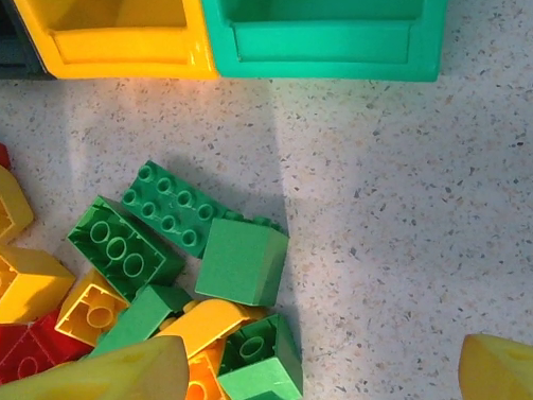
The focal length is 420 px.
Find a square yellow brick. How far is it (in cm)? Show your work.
Pixel: (89, 309)
Endpoints: (67, 334), (111, 287)
Size in the image = √((111 − 67)² + (334 − 287)²) = 64 px
Physical size ≈ 3.4 cm
Depth = focal length × physical size / size in the image = 420 × 3.4 / 64 = 22.3 cm
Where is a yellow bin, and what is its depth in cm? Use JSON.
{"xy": [108, 10], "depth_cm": 29.3}
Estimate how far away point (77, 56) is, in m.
0.254
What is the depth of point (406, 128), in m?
0.230
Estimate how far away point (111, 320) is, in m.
0.230
